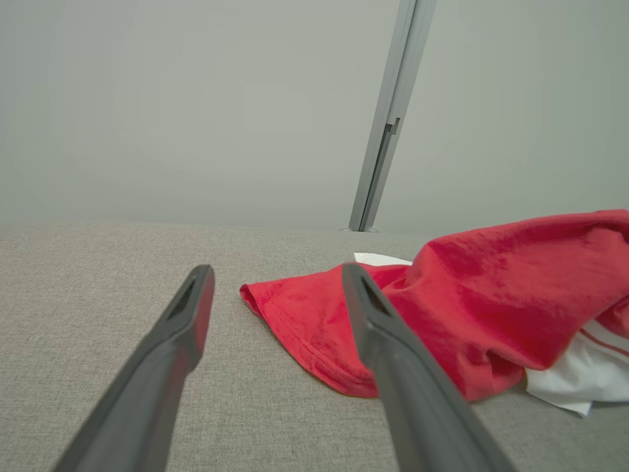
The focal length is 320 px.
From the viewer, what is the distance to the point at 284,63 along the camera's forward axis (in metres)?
0.602

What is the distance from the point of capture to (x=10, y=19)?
0.479 metres

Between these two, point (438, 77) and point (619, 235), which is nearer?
point (619, 235)

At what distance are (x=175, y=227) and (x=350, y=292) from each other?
377mm

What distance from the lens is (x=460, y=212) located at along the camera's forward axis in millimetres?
835

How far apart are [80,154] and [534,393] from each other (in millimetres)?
780

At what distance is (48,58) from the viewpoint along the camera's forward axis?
0.519 metres

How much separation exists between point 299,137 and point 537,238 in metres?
0.511

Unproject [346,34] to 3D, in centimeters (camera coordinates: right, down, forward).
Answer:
(6.0, -37.5, 59.9)

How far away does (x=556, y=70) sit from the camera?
700 mm

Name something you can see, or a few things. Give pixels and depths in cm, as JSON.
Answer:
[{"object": "garment", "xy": [495, 301], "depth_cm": 24.1}]

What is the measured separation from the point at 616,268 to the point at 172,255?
367 mm

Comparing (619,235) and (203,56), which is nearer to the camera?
(619,235)

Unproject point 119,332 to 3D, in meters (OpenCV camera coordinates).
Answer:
(-0.150, 0.074, 0.238)

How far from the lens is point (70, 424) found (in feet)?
0.574

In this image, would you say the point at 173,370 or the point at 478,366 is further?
the point at 478,366

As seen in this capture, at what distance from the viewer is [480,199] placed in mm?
826

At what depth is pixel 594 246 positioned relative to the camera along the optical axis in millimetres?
228
